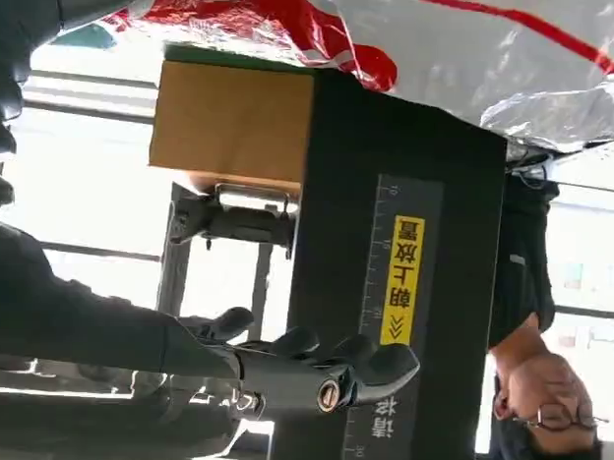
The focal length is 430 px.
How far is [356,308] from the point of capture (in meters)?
0.379

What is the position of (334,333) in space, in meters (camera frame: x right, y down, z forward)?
(0.024, 0.091, 0.373)

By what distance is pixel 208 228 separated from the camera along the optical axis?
23.59 inches

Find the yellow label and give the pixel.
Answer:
(401,276)

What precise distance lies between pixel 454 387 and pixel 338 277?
145 millimetres

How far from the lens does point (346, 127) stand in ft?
1.263

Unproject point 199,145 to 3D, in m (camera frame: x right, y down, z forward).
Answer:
(-0.135, -0.105, 0.530)

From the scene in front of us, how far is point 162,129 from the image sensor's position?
534 mm

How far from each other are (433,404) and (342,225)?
18.0 centimetres

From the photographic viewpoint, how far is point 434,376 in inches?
15.08

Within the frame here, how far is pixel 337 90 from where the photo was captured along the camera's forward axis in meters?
0.389

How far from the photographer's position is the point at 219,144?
529 millimetres

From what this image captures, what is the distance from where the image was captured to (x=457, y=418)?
1.253 ft
